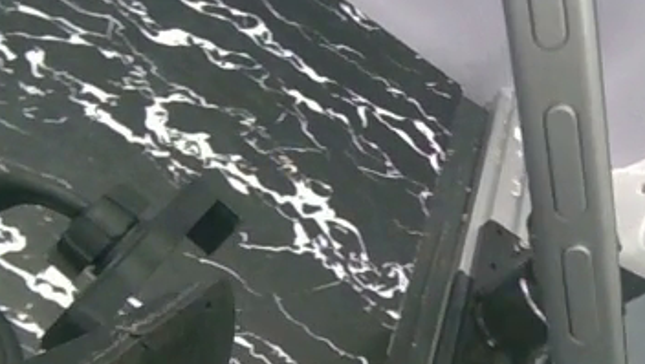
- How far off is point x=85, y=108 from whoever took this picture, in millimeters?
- 531 millimeters
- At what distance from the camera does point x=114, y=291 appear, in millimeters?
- 247 millimeters
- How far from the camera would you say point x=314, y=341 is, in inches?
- 20.3 inches
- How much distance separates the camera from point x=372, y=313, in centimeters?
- 55.1 centimeters
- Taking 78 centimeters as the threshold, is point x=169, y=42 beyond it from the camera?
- no
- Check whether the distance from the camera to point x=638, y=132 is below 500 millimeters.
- no
